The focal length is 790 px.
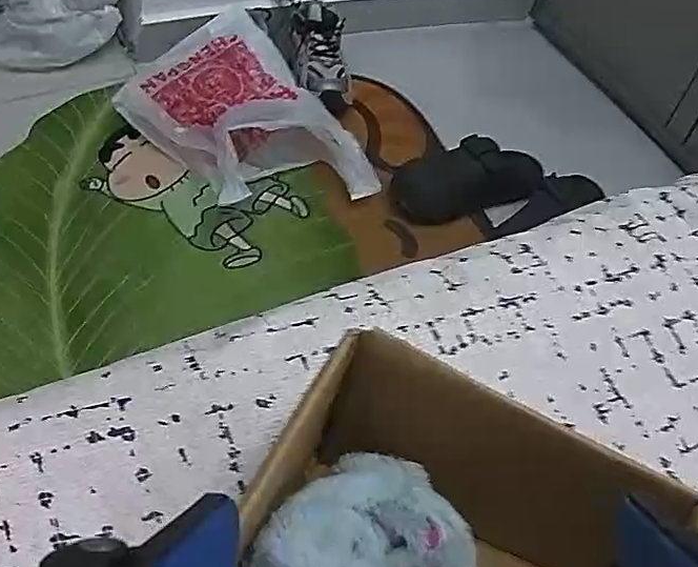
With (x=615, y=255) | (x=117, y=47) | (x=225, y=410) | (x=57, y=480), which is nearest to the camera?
(x=57, y=480)

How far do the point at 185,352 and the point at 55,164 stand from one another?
79.9 centimetres

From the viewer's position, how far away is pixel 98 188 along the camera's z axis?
1.043 meters

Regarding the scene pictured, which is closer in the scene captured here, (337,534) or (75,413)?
(337,534)

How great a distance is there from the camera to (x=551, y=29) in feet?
5.365

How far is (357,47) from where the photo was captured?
1.432 meters

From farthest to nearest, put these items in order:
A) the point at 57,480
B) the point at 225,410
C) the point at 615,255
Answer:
the point at 615,255, the point at 225,410, the point at 57,480

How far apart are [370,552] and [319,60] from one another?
107.2 cm

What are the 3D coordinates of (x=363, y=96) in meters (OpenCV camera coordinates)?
(0.021, -0.319, 1.312)

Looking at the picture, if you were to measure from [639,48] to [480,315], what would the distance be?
4.108 feet

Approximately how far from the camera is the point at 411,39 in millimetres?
1500

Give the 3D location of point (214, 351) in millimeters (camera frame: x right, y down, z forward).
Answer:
(-64, 32, 366)

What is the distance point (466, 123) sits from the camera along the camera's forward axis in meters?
1.352

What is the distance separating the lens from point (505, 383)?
1.292ft

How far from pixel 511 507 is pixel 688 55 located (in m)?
1.301

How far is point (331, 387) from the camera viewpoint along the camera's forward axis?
28.0 centimetres

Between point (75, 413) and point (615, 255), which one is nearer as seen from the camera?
point (75, 413)

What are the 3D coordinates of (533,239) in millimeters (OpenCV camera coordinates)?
(112, -28, 469)

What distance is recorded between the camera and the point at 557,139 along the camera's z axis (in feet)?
4.531

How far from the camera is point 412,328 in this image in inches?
15.65

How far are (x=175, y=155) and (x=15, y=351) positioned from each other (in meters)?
0.387

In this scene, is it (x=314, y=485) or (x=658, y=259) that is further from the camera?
(x=658, y=259)

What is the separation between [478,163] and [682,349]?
28.86 inches
